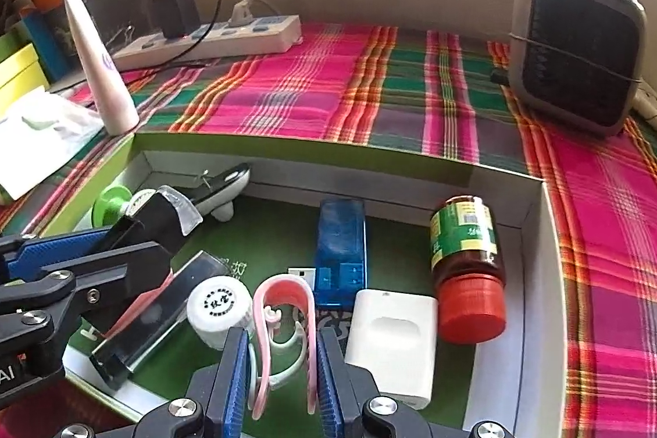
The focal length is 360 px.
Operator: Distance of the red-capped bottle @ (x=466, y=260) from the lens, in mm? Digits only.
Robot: 121
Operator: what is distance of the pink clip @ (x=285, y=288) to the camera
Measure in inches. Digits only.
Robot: 5
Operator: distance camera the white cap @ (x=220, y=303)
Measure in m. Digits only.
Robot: 0.14
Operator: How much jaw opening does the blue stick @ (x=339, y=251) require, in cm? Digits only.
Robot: 2
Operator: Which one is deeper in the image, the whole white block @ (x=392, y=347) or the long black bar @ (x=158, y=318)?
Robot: long black bar
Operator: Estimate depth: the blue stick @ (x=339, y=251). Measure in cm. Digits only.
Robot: 15
